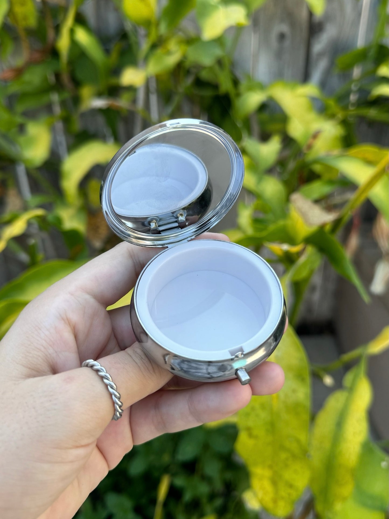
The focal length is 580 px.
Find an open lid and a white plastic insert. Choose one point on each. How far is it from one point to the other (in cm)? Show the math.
Open lid: pixel (171, 183), depth ≈ 20.0 cm
White plastic insert: pixel (208, 300), depth ≈ 19.7 cm
Difference across the image ≈ 4.2 cm
Depth difference = 20.0 − 19.7 = 0.3 cm
Straight-line distance = √(difference across the image² + depth difference²) = √(4.2² + 0.3²) = 4.2 cm
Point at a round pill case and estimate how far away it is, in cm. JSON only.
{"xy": [187, 274], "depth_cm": 20.1}
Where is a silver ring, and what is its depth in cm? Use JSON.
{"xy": [108, 385], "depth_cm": 16.6}
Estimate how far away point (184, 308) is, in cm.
19.5
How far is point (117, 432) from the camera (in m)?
0.204
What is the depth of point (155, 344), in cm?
17.0
